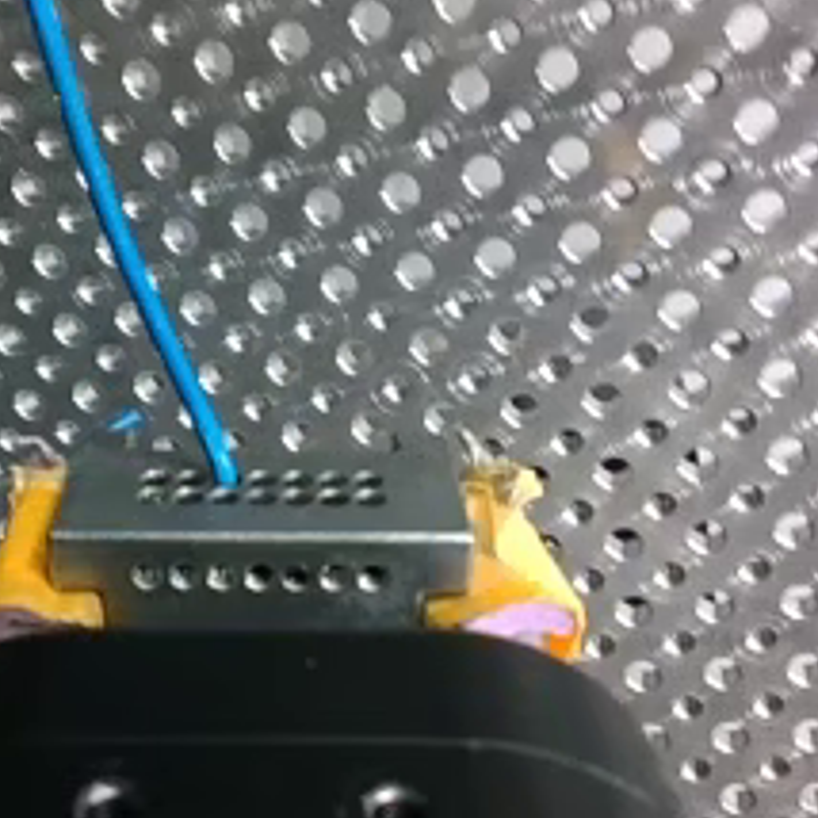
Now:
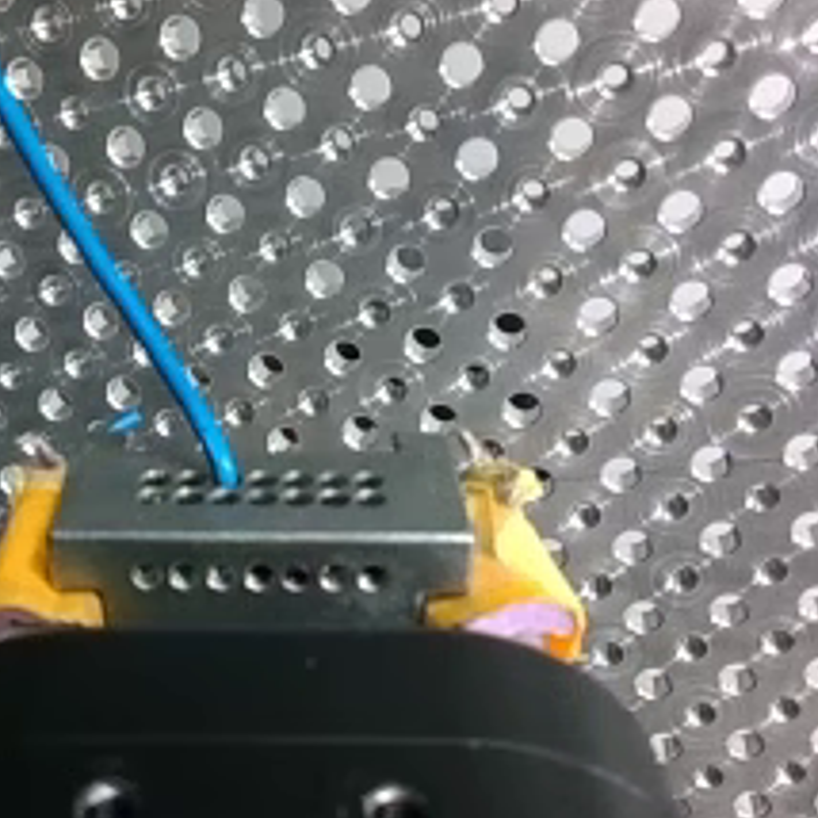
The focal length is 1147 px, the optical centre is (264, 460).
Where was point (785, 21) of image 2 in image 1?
out of view
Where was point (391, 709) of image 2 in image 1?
on the gripper
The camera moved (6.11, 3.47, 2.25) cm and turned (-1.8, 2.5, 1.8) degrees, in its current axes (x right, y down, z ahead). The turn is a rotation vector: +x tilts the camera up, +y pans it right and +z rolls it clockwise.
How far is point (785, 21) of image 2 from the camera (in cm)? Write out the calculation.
Match in image 1: out of view, so can't triangulate
Depth ≈ 22.9 cm
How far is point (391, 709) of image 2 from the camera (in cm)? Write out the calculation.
Match in image 1: it moves with the camera, so can't triangulate
Depth ≈ 8.2 cm
